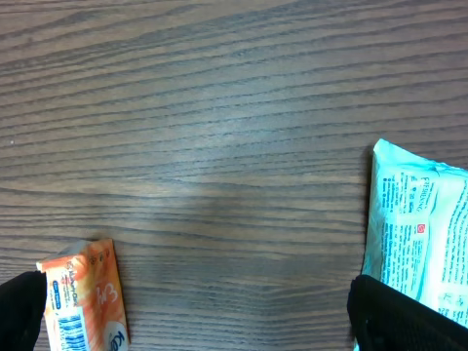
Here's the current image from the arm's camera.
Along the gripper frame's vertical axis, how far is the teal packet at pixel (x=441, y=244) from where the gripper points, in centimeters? 3.8cm down.
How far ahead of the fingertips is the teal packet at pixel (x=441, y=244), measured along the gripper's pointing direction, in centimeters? Around 7.4cm.
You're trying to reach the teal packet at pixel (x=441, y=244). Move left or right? Right.
